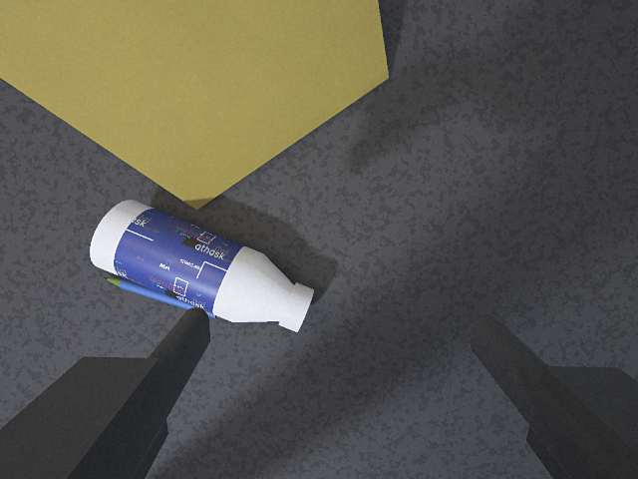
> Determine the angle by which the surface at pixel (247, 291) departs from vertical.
65 degrees.
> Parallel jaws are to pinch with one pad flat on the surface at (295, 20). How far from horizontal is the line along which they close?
32 degrees.
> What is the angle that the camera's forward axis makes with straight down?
6 degrees.
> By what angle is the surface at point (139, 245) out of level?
13 degrees.
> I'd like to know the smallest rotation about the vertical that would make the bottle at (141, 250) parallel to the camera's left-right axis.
23 degrees.
